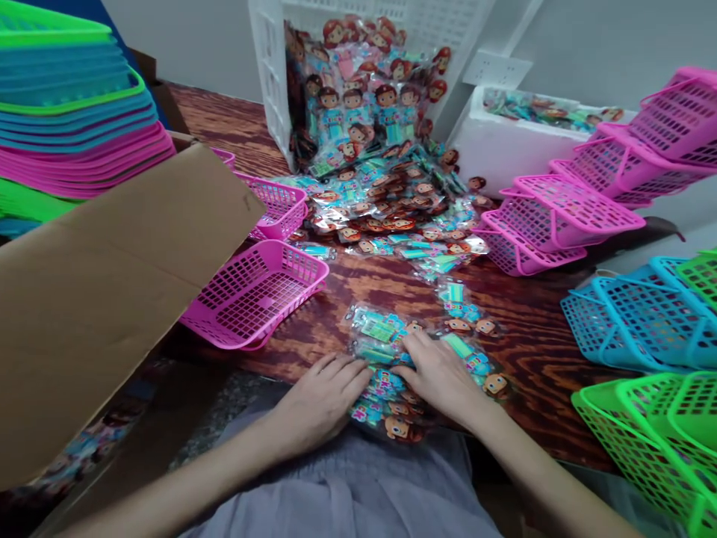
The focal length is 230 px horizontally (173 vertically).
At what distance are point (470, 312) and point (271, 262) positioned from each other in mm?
401

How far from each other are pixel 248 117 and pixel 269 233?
0.818 m

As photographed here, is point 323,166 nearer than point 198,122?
Yes

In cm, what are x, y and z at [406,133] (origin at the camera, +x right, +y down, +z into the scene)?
(11.4, -42.8, 55.8)

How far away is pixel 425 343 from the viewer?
1.050 feet

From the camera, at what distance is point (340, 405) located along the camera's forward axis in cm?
26.8

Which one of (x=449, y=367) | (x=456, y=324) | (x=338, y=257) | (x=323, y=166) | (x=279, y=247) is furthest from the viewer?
(x=323, y=166)

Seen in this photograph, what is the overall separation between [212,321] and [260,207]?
0.836 feet

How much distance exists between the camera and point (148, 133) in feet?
0.707

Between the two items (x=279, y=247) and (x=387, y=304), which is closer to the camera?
(x=279, y=247)

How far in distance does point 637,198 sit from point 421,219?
1.326 feet

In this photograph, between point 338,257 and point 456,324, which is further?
point 338,257

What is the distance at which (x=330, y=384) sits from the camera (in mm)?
288

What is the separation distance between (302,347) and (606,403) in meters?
0.449

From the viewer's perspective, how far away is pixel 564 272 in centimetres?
60.6

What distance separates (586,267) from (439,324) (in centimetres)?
49.5

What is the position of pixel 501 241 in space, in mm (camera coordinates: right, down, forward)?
(311, -80, 520)

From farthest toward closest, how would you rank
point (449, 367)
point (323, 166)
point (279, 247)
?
point (323, 166)
point (279, 247)
point (449, 367)

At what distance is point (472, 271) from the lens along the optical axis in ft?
1.807

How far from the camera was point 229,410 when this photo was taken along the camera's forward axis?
32.02 inches

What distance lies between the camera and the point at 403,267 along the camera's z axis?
51.9 centimetres

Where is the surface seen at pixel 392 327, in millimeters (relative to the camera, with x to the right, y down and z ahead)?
(58, 137, 413)

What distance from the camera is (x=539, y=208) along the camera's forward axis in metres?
0.436
